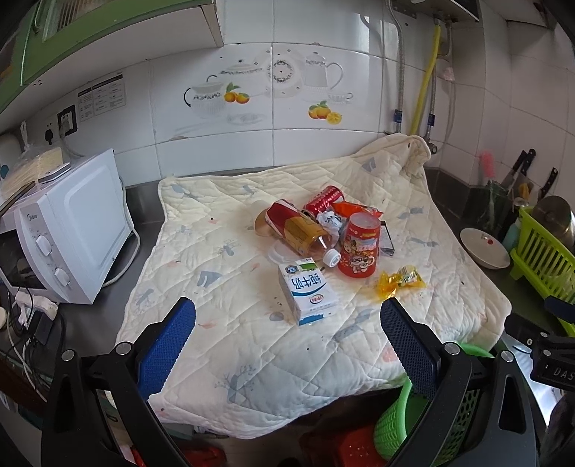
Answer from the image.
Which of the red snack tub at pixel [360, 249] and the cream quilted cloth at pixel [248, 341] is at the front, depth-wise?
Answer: The cream quilted cloth.
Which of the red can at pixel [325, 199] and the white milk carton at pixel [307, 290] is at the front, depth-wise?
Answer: The white milk carton.
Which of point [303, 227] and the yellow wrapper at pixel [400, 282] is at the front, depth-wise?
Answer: The yellow wrapper at pixel [400, 282].
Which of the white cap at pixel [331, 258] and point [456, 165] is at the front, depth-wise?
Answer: The white cap at pixel [331, 258].
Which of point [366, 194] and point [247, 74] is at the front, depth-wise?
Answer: Point [247, 74].
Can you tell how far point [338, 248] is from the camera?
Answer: 16.7 inches.
